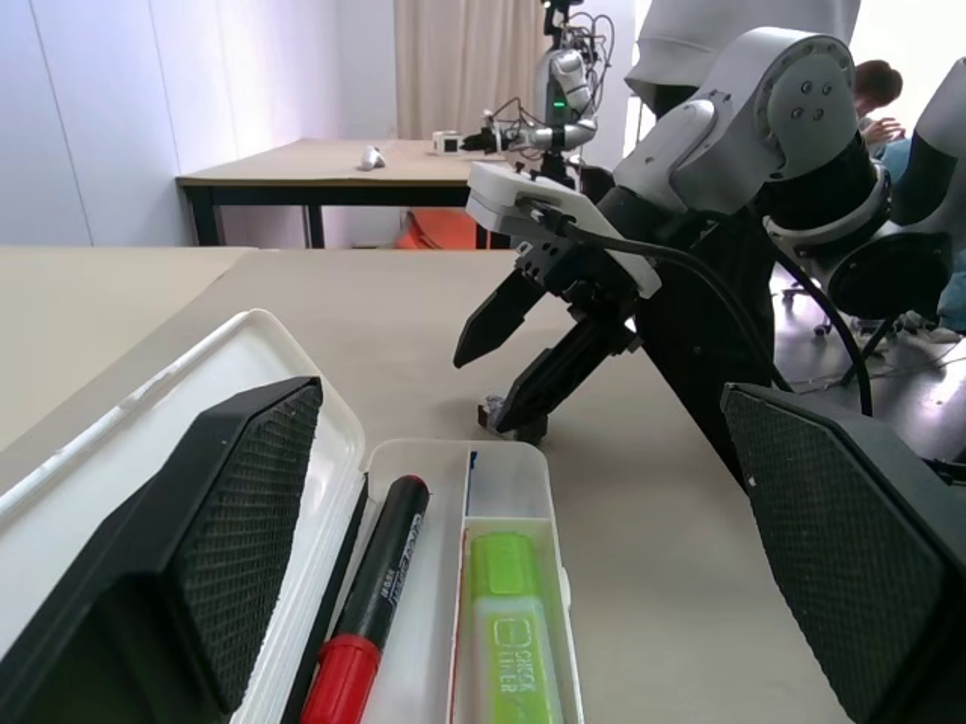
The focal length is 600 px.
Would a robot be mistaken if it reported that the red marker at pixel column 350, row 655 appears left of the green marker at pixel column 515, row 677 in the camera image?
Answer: no
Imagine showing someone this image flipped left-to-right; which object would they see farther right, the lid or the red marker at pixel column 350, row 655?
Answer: the red marker
